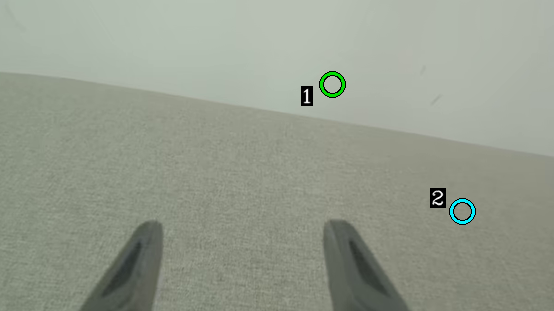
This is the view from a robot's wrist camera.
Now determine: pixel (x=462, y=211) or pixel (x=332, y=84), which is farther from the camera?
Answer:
Pixel (x=332, y=84).
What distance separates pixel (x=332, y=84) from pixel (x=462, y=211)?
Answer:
34.1 cm.
